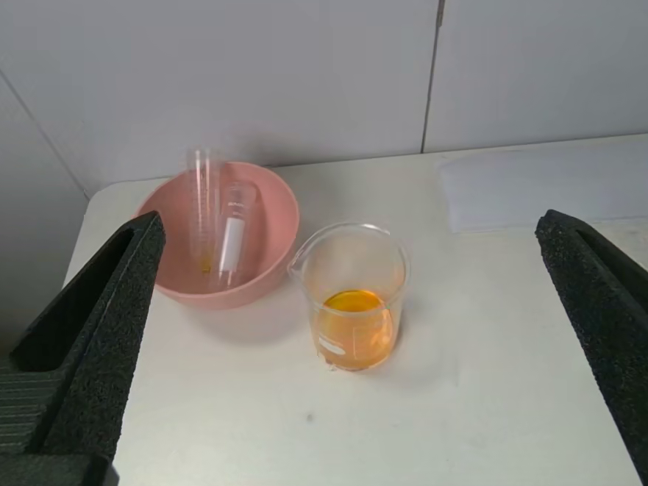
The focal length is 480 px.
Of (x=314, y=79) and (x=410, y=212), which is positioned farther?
(x=410, y=212)

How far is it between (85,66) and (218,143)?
14.6 centimetres

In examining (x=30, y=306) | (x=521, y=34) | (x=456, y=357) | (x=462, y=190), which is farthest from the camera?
(x=30, y=306)

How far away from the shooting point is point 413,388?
391 millimetres

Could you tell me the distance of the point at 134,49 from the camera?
42.2 cm

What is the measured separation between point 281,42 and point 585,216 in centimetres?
34.0

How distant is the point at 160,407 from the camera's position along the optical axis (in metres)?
0.40

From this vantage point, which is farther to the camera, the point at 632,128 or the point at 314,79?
the point at 632,128

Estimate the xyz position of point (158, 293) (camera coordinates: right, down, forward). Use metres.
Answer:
(-0.164, 0.050, 0.466)

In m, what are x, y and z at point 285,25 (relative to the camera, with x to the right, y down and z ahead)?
(-0.035, -0.192, 0.416)

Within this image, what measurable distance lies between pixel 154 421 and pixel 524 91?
47.2 centimetres

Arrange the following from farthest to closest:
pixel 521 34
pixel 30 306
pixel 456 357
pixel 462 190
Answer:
1. pixel 30 306
2. pixel 462 190
3. pixel 521 34
4. pixel 456 357

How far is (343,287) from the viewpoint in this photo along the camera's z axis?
0.43 metres

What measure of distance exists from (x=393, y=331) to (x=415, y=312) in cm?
6.7

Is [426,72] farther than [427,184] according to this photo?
No

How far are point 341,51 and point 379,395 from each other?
1.016 ft

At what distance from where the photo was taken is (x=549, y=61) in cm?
46.2

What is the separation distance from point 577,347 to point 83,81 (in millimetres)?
503

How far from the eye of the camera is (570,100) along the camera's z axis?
0.50 meters

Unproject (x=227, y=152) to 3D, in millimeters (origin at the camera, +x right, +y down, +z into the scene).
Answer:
(-108, -101, 529)

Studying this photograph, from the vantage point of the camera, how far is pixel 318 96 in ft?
1.57

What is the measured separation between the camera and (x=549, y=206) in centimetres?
48.4

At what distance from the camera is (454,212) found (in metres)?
0.49
